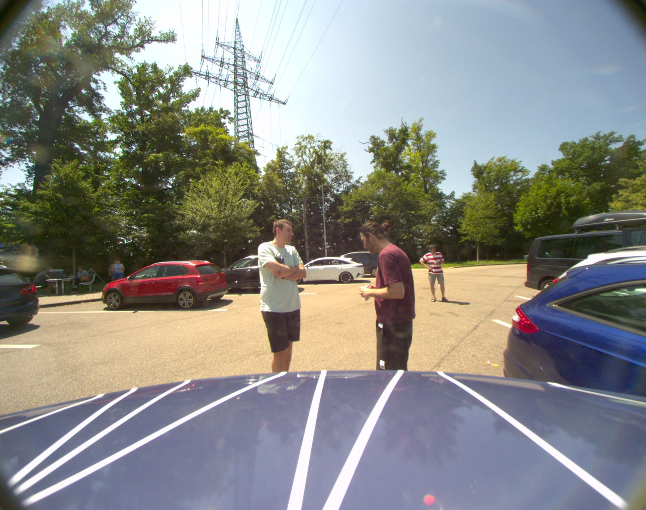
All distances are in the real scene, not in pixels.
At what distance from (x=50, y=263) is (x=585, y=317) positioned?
25.5 m

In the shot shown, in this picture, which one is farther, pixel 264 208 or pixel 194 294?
pixel 264 208

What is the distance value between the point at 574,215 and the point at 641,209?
1304cm

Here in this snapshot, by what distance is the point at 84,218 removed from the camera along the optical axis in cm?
1191

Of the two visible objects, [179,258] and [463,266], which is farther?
[463,266]

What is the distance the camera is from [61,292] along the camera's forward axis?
11.0 m

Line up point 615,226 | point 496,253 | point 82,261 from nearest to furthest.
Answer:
point 615,226 → point 82,261 → point 496,253

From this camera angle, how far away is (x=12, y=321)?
5.12 m

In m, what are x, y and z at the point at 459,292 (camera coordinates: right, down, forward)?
(5.44, 1.39, 9.15)

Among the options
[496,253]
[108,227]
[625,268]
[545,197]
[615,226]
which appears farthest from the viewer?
[496,253]

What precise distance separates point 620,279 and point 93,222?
18692 mm

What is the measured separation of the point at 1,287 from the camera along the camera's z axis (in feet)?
18.0

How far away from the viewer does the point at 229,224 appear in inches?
621

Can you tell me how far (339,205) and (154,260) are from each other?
2084cm

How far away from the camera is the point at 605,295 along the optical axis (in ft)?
4.77

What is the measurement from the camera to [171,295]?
6812mm

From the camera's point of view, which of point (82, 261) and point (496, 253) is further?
point (496, 253)

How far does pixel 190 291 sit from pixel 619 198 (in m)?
25.4

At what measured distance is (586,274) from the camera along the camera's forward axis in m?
3.54

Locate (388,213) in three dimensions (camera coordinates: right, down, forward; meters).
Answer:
(8.01, -5.46, 28.13)

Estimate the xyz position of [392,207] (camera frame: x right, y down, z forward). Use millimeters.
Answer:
(8161, -6071, 27292)

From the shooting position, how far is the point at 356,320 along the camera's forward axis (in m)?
1.85

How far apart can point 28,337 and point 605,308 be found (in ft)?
31.0
